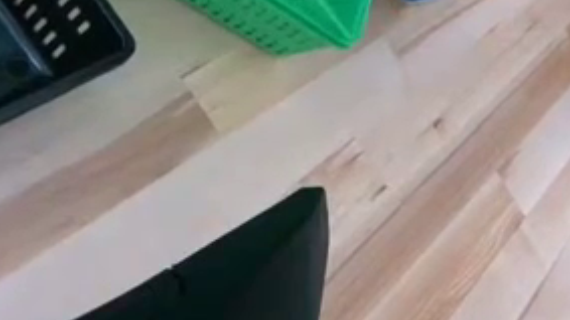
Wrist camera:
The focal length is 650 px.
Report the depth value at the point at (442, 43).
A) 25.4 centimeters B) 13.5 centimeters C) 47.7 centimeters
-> C)
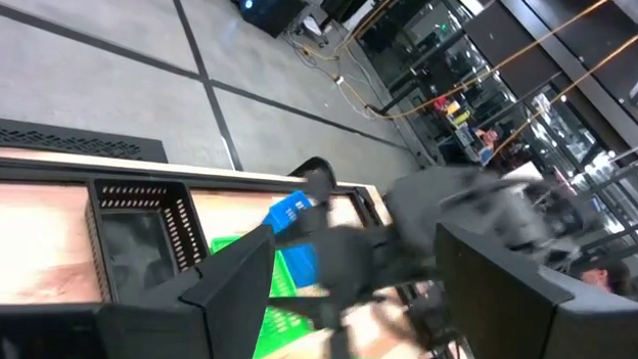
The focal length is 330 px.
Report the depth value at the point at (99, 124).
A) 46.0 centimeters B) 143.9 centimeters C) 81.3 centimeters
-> B)
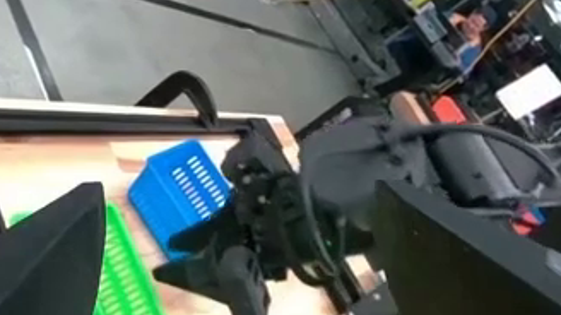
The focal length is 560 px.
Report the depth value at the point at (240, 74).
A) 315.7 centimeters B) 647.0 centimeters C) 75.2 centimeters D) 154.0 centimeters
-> A)
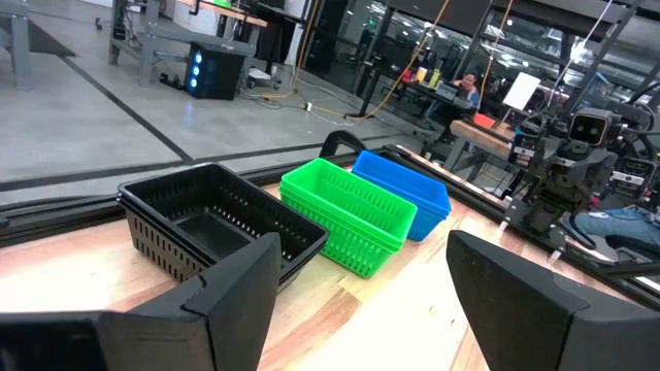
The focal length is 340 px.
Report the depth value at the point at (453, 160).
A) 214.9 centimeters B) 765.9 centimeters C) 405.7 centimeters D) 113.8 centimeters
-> A)
